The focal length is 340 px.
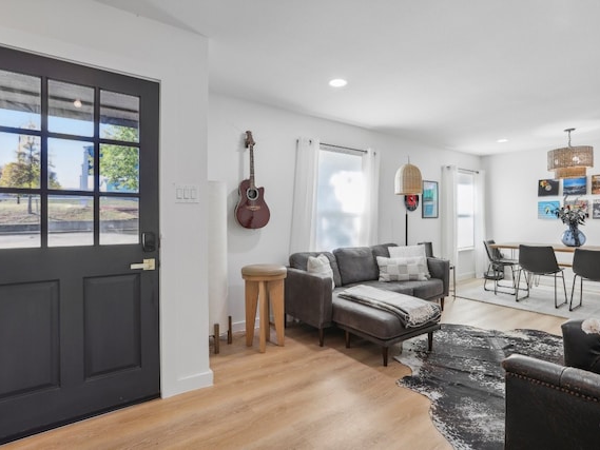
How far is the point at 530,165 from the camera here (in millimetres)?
6189

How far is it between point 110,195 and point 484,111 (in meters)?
4.12

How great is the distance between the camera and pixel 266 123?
3910 mm

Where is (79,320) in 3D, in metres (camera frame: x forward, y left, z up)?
(2.04, 1.31, -0.57)

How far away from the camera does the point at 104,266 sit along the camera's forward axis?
212 centimetres

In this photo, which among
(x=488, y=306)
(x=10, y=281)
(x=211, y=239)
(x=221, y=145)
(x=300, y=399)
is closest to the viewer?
(x=10, y=281)

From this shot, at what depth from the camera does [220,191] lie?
10.2ft

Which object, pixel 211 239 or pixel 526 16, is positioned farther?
pixel 211 239

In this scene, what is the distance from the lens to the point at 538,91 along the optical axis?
3364 millimetres

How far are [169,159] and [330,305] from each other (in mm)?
1952

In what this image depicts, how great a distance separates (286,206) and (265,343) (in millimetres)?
1621

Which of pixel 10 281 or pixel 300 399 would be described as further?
pixel 300 399

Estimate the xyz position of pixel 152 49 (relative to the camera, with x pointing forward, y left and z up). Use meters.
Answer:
(2.26, 0.98, 1.17)

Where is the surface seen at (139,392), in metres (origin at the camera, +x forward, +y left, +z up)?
(2.23, 1.05, -1.10)

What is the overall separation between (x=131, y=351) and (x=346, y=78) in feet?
9.30

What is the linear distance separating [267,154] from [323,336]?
83.0 inches

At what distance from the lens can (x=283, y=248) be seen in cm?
405

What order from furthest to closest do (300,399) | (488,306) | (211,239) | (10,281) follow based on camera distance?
(488,306), (211,239), (300,399), (10,281)

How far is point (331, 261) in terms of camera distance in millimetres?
4017

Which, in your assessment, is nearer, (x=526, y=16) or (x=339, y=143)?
(x=526, y=16)

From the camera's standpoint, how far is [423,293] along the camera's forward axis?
3.93m

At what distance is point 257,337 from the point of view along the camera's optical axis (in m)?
3.47

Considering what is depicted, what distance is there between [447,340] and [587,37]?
271cm
